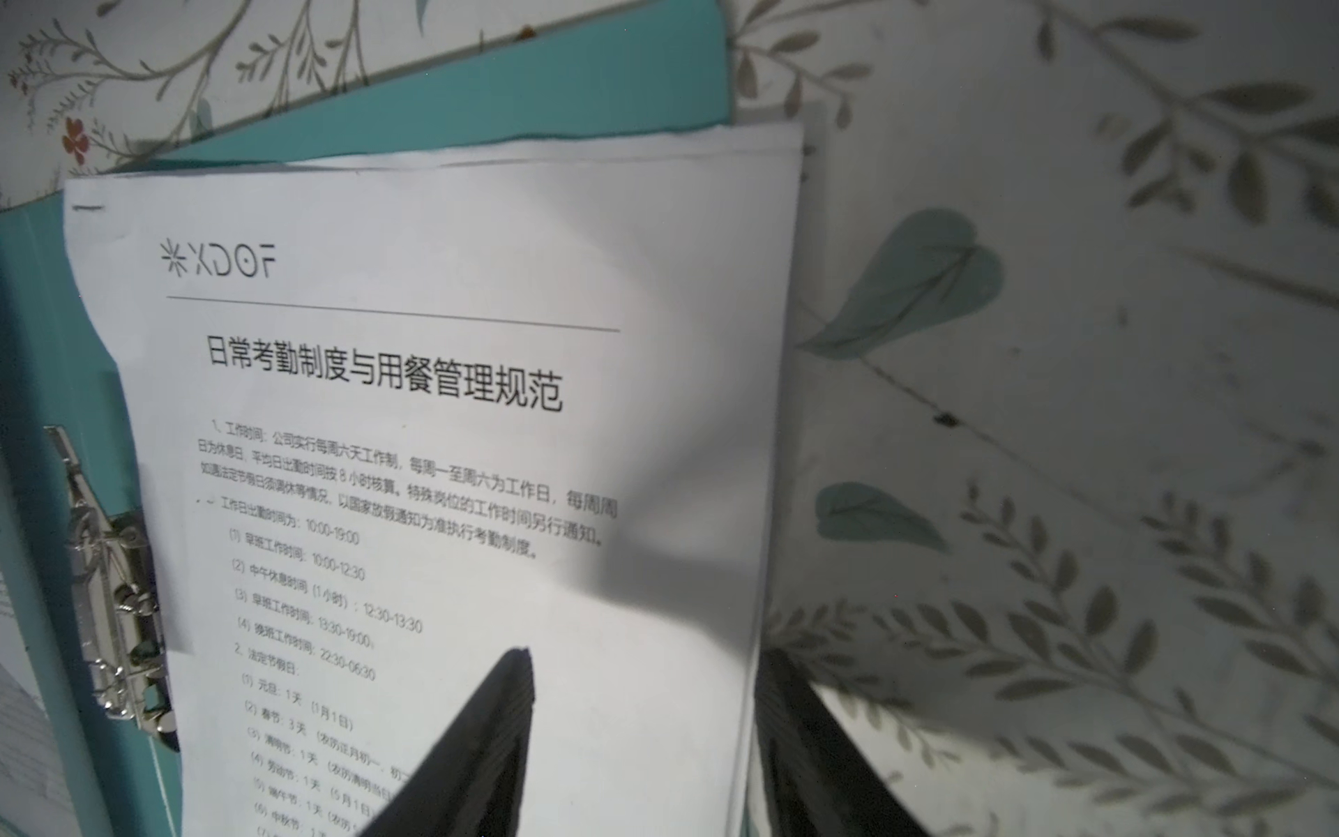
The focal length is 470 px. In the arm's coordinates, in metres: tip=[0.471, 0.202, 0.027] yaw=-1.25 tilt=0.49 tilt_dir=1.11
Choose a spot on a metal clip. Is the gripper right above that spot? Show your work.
Metal clip: pixel (118, 617)
Spot straight below the gripper: (662, 638)
Gap right in the image ≈ -0.196 m
Gap up in the image ≈ -0.026 m (measured in the arm's xy plane; from this camera angle, the point appears above the landing spot)
Image right, in the arm's axes = (cos(yaw), sin(yaw)) = (cos(-1.25), sin(-1.25)) = (0.315, -0.949)
Image up, in the arm's axes = (-sin(yaw), cos(yaw)) = (0.949, 0.315)
Move = gap right × image right + gap up × image up = -0.196 × (0.315, -0.949) + (-0.026) × (0.949, 0.315) = (-0.086, 0.178) m
New position = tip + move = (0.471, 0.202) + (-0.086, 0.178) = (0.385, 0.380) m
Distance to move = √((-0.086)² + 0.178²) = 0.198 m
Lined up (within 0.02 m)? 0.198 ≥ 0.02, so no
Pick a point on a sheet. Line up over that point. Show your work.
Sheet: pixel (448, 370)
Spot straight below the gripper: (662, 638)
Gap right in the image ≈ -0.052 m
Gap up in the image ≈ 0.056 m
Image right, in the arm's axes = (cos(yaw), sin(yaw)) = (cos(-1.25), sin(-1.25)) = (0.315, -0.949)
Image up, in the arm's axes = (-sin(yaw), cos(yaw)) = (0.949, 0.315)
Move = gap right × image right + gap up × image up = -0.052 × (0.315, -0.949) + 0.056 × (0.949, 0.315) = (0.037, 0.067) m
New position = tip + move = (0.471, 0.202) + (0.037, 0.067) = (0.508, 0.269) m
Distance to move = √(0.037² + 0.067²) = 0.077 m
Lined up before moving (within 0.02 m)? 0.077 ≥ 0.02, so no
